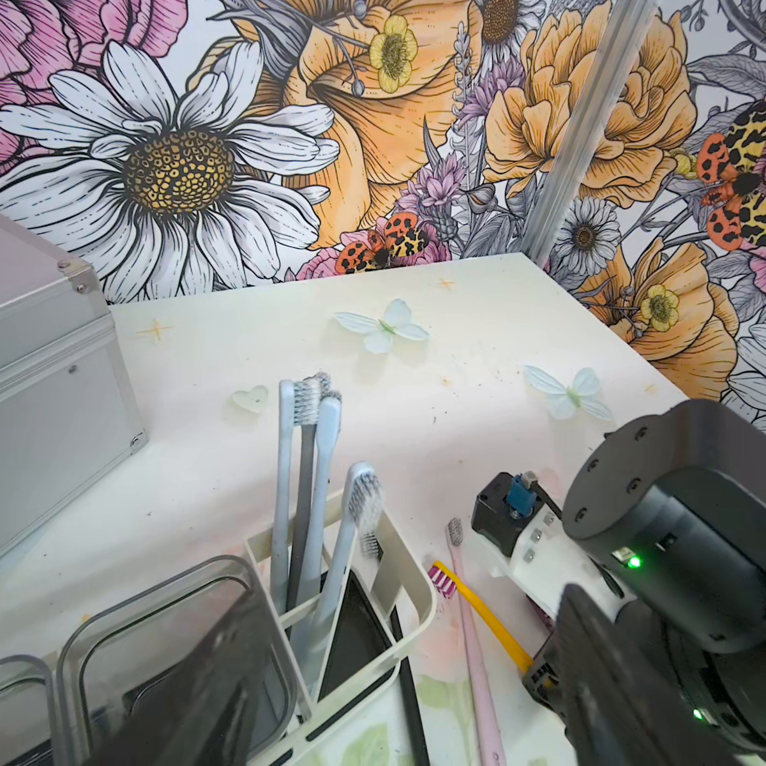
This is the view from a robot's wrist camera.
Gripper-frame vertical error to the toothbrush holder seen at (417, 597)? down: 0.113 m
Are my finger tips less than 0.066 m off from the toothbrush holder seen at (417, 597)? no
